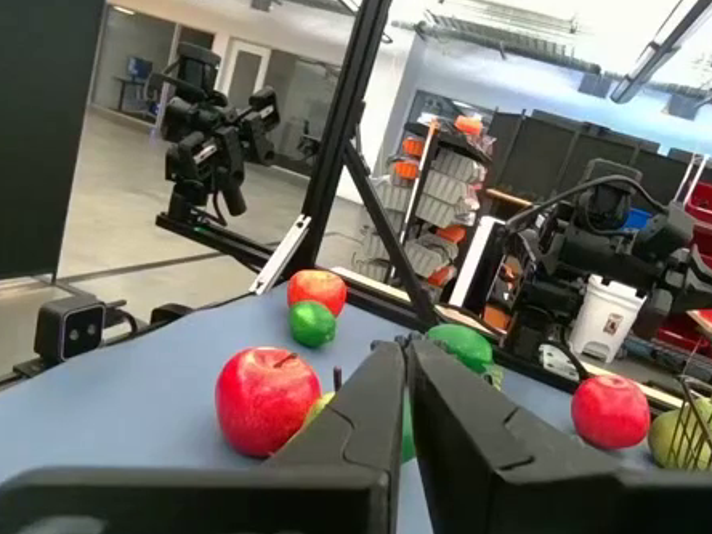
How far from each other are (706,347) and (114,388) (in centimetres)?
400.6

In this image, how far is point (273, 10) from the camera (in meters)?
5.05

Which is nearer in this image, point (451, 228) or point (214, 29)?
point (451, 228)

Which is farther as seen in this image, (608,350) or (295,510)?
(608,350)

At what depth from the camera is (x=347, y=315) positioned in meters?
0.73

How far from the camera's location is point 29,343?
188.0 cm

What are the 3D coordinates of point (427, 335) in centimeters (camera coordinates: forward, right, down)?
(62.0, 8.5, 8.2)

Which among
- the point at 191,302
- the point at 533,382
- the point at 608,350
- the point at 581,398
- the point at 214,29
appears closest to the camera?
the point at 581,398

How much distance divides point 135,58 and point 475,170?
12.596 ft

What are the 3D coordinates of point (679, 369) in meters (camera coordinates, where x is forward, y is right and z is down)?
(3.563, 2.230, 0.709)

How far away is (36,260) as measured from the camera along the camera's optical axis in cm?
235.0

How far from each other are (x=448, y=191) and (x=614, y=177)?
2146 millimetres

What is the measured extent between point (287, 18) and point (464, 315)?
4911mm

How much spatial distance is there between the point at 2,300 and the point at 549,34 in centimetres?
444.0

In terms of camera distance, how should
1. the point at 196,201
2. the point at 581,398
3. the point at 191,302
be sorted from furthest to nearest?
the point at 191,302 > the point at 196,201 > the point at 581,398

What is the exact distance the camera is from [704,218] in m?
3.47

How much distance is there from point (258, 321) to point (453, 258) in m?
2.50

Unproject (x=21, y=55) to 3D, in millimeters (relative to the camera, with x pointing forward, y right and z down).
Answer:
(1969, -1283, -812)

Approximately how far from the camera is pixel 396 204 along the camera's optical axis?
268.9 centimetres

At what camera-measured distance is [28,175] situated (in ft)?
7.11

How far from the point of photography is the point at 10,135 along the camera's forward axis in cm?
203.9

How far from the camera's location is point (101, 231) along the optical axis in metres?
3.36

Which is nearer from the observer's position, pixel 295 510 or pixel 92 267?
pixel 295 510
